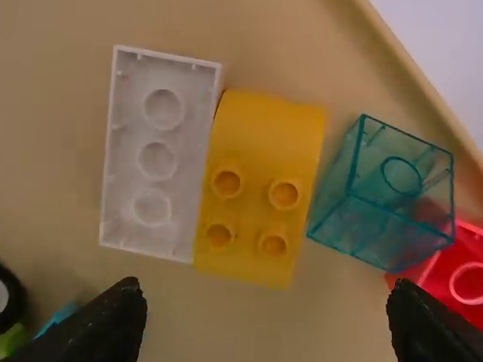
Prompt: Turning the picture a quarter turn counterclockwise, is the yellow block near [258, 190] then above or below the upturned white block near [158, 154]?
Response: above

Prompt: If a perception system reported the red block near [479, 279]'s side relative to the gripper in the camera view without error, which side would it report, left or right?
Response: right

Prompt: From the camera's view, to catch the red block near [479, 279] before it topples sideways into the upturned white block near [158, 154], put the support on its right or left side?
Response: left

